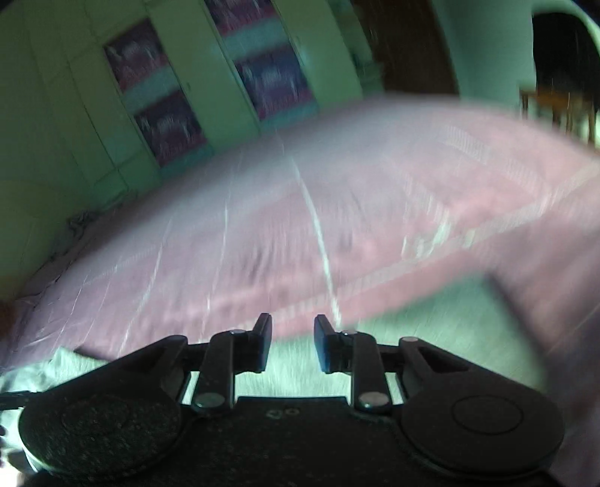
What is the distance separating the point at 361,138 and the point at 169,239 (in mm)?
504

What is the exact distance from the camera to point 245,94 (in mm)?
1532

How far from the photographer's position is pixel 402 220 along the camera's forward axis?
32.3cm

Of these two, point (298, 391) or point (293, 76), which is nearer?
point (298, 391)

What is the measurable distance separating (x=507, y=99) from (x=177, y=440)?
262.4 cm

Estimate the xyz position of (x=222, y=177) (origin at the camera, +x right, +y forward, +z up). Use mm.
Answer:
(-222, 815, 242)

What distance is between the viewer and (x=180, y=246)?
0.518 m

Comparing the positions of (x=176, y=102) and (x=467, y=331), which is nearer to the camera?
(x=467, y=331)

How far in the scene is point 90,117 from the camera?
1.367 meters

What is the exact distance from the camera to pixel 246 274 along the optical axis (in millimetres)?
363

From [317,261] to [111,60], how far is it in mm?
1993

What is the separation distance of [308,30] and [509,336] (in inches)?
74.93

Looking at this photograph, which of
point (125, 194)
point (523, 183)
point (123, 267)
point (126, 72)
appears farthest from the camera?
point (125, 194)

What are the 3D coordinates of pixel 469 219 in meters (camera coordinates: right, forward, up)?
(0.199, 0.272, 0.041)

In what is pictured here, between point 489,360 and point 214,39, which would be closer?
point 489,360

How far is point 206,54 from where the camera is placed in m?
1.340

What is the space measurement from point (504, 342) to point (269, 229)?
354 mm

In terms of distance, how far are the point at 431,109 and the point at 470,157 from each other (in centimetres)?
35.4

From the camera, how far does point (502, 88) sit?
1.479 metres

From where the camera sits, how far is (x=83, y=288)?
0.591 m

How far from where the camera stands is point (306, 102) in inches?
63.68

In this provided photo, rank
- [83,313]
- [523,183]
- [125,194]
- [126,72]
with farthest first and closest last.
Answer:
[125,194]
[126,72]
[83,313]
[523,183]

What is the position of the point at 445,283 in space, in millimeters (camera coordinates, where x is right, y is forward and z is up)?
(135, 222, -25)
